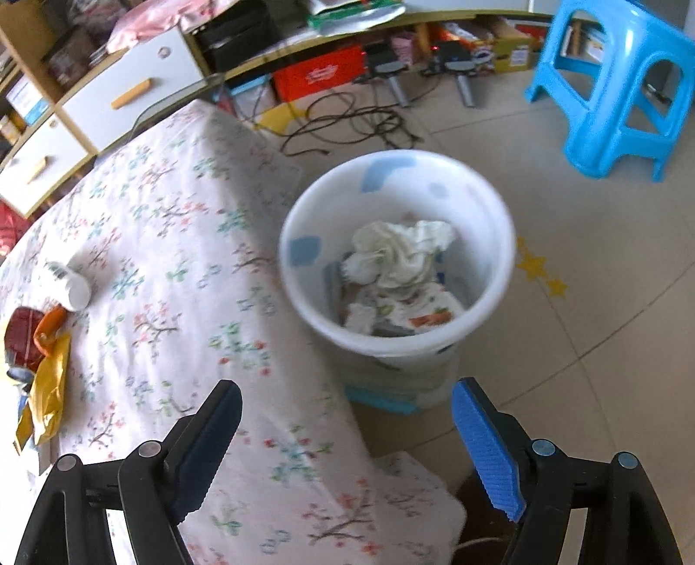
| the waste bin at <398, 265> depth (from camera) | 299 millimeters |
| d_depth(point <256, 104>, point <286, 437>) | 535 millimeters |
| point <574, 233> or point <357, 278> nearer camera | point <357, 278> |
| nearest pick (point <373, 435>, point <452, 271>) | point <452, 271> |
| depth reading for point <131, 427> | 176 millimeters |
